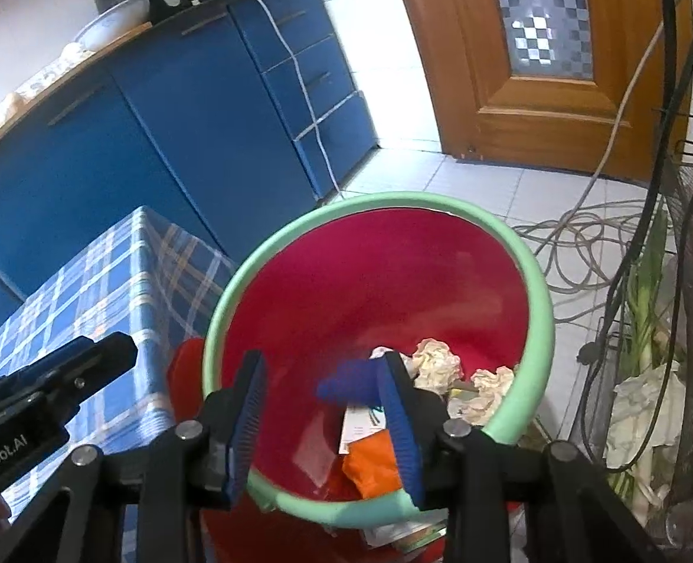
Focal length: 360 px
Estimate how far from the lens the surface at <359, 187> is. Answer in millimetres. Roughly is fine.
Answer:
1272 millimetres
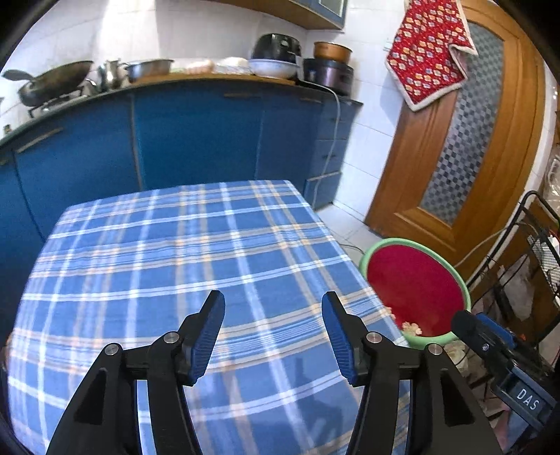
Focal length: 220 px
Estimate how far from the lens the surface at <133, 290> is. Answer in millimetres. Roughly is fine.
Answer:
229 millimetres
